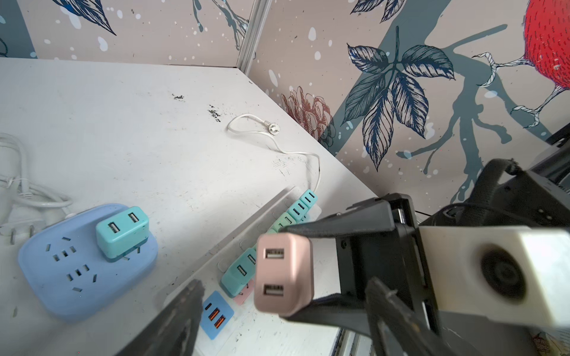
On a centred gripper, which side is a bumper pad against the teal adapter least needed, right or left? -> right
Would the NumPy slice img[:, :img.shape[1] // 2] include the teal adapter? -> yes
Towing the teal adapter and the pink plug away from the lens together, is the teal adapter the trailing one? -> no
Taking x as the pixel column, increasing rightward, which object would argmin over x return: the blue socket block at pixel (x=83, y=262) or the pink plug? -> the blue socket block
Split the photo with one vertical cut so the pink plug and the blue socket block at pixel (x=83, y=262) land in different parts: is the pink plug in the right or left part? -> right
